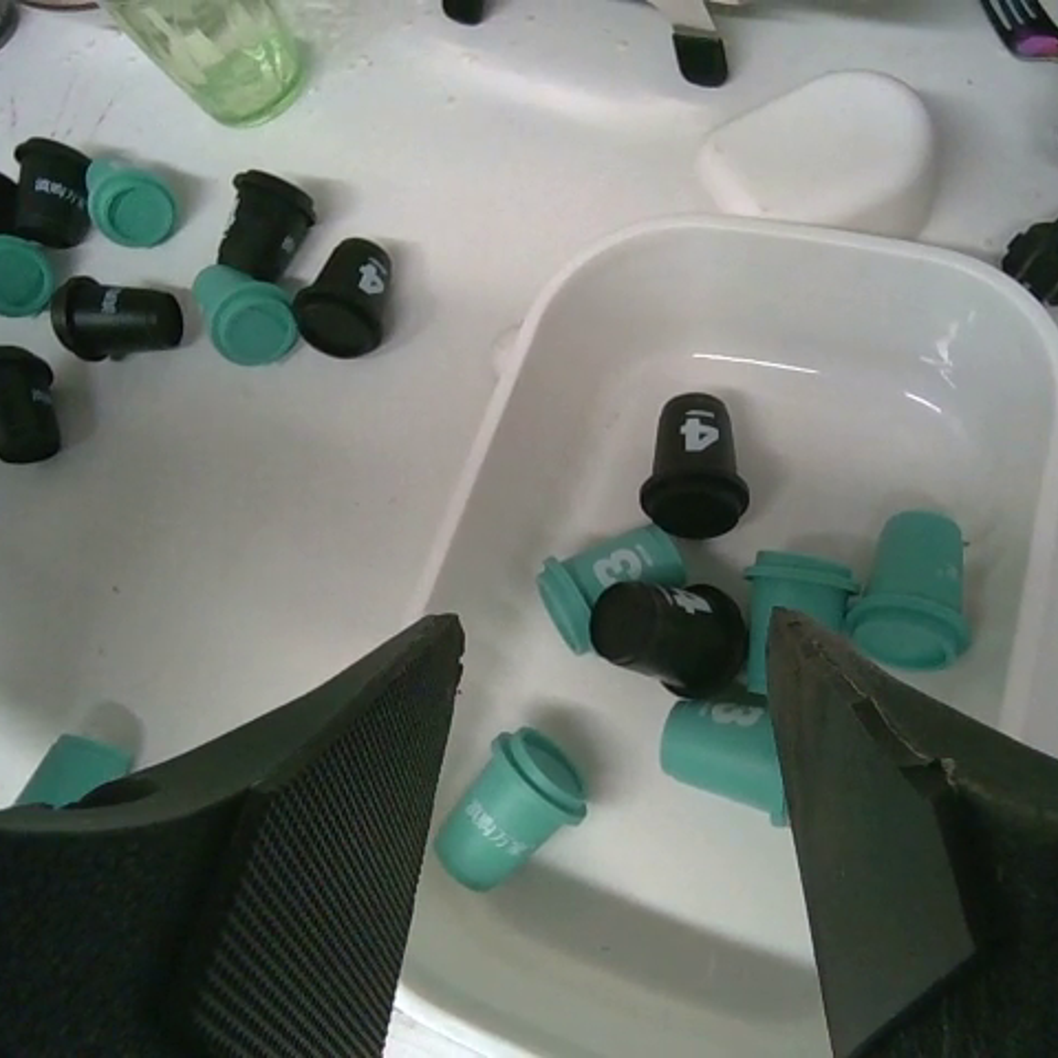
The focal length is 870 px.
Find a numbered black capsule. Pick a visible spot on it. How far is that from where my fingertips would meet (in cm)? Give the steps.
Where the fingertips would meet: pixel (579, 638), depth ≈ 14.9 cm
Numbered black capsule: pixel (697, 494), depth ≈ 28.2 cm
Ahead = object depth − fingertip depth = 28.2 − 14.9 = 13.3 cm
Right of the fingertips ≈ 3.3 cm
Down from the fingertips ≈ -3.1 cm
Distance = √(ahead² + right² + down²) = √(13.3² + 3.3² + (-3.1)²) = 14.0 cm
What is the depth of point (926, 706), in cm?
10.0
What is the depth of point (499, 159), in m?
0.39
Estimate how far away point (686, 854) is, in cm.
27.2
